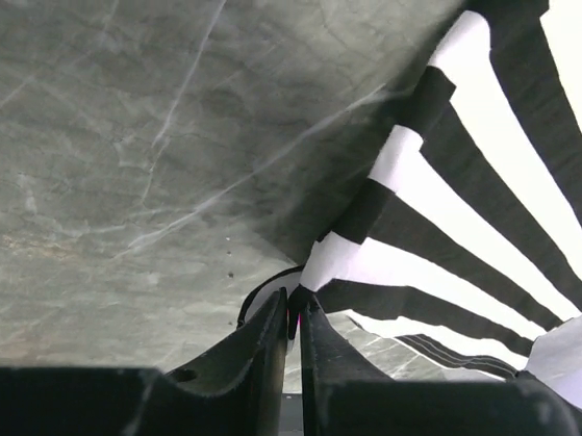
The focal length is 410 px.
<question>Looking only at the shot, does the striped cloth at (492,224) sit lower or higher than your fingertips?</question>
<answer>Higher</answer>
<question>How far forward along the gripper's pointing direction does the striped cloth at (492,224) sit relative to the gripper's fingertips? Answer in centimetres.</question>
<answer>Approximately 7.8 centimetres</answer>
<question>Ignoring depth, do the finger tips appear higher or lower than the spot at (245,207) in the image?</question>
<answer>Lower</answer>
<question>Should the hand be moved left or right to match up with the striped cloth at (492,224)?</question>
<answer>Right</answer>
